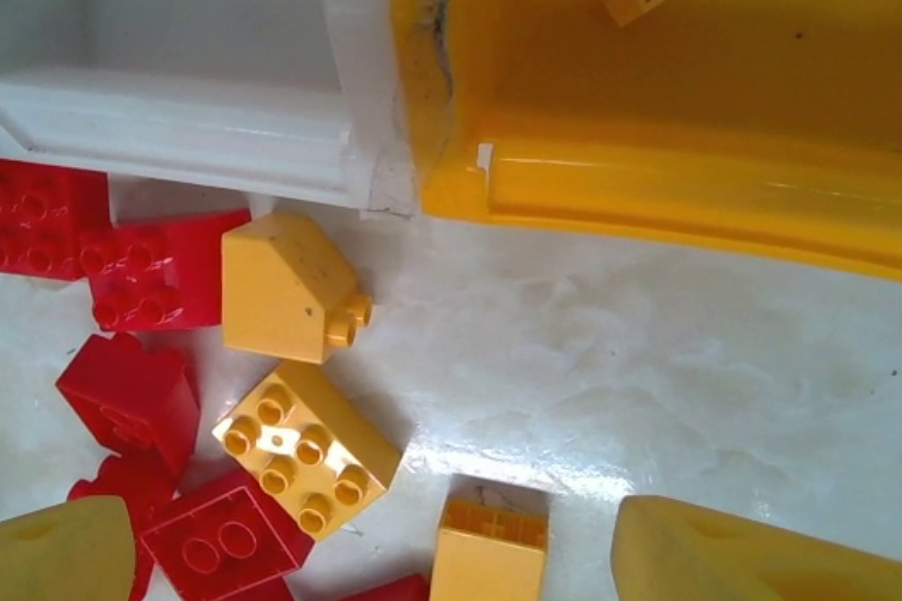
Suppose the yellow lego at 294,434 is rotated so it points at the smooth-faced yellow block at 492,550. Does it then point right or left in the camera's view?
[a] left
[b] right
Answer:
b
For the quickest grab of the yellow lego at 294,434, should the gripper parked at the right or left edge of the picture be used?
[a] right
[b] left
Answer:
b
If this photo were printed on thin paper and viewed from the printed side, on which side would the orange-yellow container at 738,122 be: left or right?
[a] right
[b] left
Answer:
a
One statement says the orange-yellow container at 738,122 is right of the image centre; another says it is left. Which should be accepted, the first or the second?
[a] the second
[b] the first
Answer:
b
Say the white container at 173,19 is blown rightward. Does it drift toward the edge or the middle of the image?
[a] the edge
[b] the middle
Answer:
b
